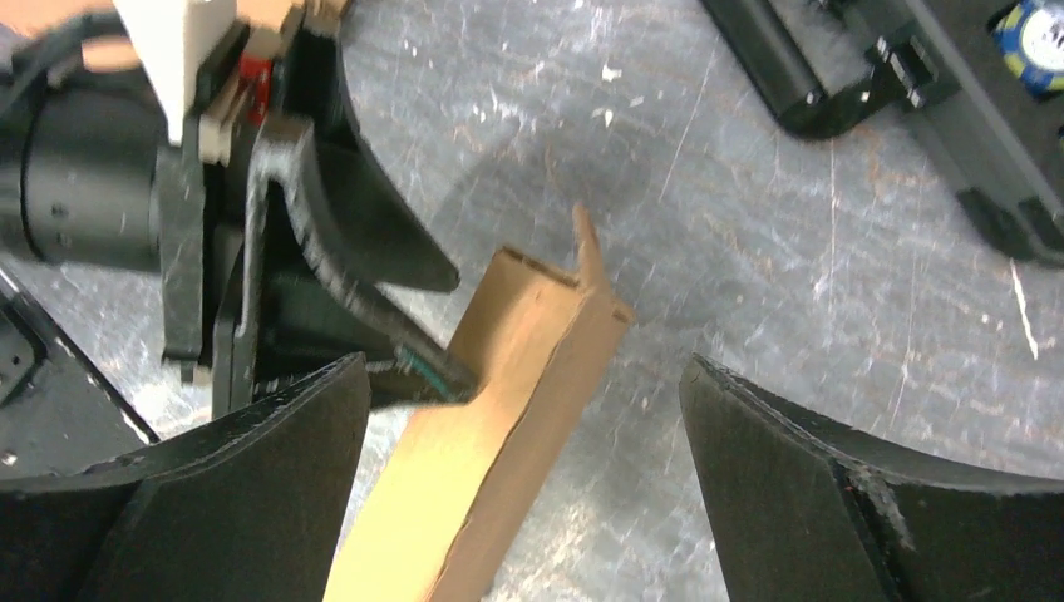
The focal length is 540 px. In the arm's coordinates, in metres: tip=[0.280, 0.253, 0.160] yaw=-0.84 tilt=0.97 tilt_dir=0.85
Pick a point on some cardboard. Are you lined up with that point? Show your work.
Cardboard: pixel (545, 325)
Spot straight below the gripper: (548, 358)
Offset right in the image ≈ -0.001 m
Offset up in the image ≈ 0.012 m
Image right, in the arm's axes = (cos(yaw), sin(yaw)) = (cos(-0.84), sin(-0.84)) = (0.667, -0.745)
Image up, in the arm's axes = (-sin(yaw), cos(yaw)) = (0.745, 0.667)
Move = offset right × image right + offset up × image up = -0.001 × (0.667, -0.745) + 0.012 × (0.745, 0.667) = (0.008, 0.009) m
Target = tip + move = (0.280, 0.253) + (0.008, 0.009) = (0.288, 0.262) m
Distance to move = √(0.008² + 0.009²) = 0.012 m
Lined up (within 0.02 m)? 0.012 < 0.02, so yes
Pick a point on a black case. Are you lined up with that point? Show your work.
Black case: pixel (984, 126)
Spot straight below the gripper: (548, 358)
Offset right in the image ≈ 0.173 m
Offset up in the image ≈ 0.093 m
Image right, in the arm's axes = (cos(yaw), sin(yaw)) = (cos(-0.84), sin(-0.84)) = (0.667, -0.745)
Image up, in the arm's axes = (-sin(yaw), cos(yaw)) = (0.745, 0.667)
Move = offset right × image right + offset up × image up = 0.173 × (0.667, -0.745) + 0.093 × (0.745, 0.667) = (0.185, -0.067) m
Target = tip + move = (0.280, 0.253) + (0.185, -0.067) = (0.465, 0.186) m
Distance to move = √(0.185² + (-0.067)²) = 0.197 m
Lined up (within 0.02 m)? 0.197 ≥ 0.02, so no
